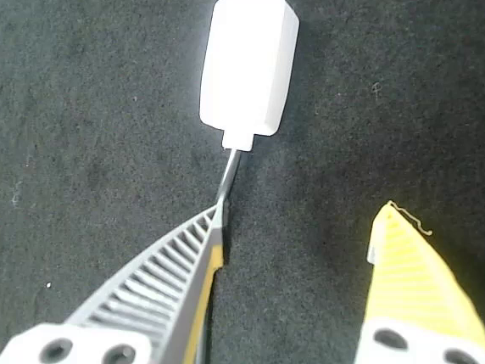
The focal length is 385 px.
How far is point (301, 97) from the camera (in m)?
0.152
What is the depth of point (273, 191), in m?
0.153
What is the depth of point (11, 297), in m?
0.206
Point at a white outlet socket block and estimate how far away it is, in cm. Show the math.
Position in the image: (250, 61)
Edge pixels: (204, 63), (290, 78)
Size in pixels = sqrt((290 - 204)^2 + (78 - 63)^2) = 87 px
Physical size ≈ 3.4 cm
Depth = focal length * physical size / size in pixels = 385 * 3.4 / 87 = 15.0 cm
